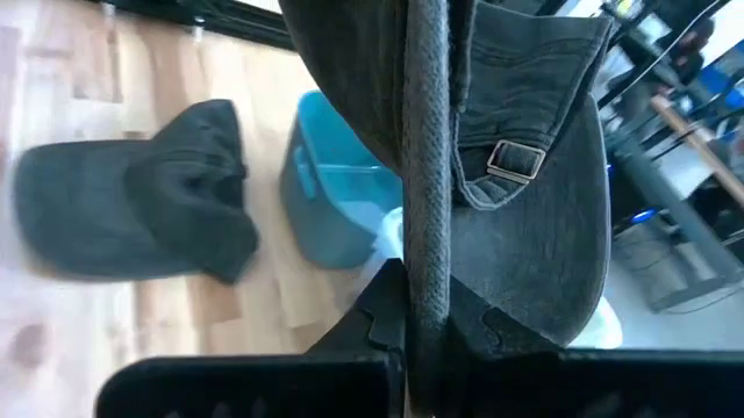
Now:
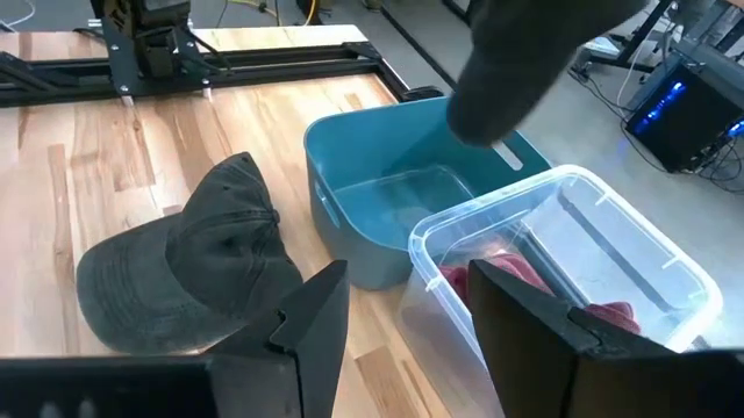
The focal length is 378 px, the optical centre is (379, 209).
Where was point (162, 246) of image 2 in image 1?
[121, 167]
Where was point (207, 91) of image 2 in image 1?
[197, 29]
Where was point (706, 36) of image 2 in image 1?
[635, 133]
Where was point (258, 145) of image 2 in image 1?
[239, 100]
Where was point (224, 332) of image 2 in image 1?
[166, 271]
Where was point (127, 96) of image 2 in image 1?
[108, 4]
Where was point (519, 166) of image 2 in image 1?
hidden
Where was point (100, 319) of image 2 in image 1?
[33, 223]
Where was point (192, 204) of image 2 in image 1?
[166, 133]
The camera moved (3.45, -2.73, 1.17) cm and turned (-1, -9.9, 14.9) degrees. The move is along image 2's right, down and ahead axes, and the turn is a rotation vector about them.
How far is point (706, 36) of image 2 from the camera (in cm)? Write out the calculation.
In image 1: (635, 133)
Lens distortion: small
Without the rotation = (635, 133) rotated by (1, 9.9, -14.9) degrees = (710, 32)
Disparity in x = 710 − 706 = 4 px, too small to triangulate
Depth ≈ 247.8 cm
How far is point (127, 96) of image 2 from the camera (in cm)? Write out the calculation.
In image 1: (108, 4)
Lens distortion: small
Without the rotation = (108, 4) rotated by (1, 9.9, -14.9) degrees = (157, 79)
Disparity in x = 157 − 127 = 30 px
Pixels from centre = 157 − 379 = -222 px
Depth = (focal length × move right − pixels from centre × move ahead) ÷ disparity = (378 × 3.45 − (-222) × 1.17) ÷ 30 = (1304.1 − (-259.74)) ÷ 30 = 1563.84 ÷ 30 = 52.1 cm
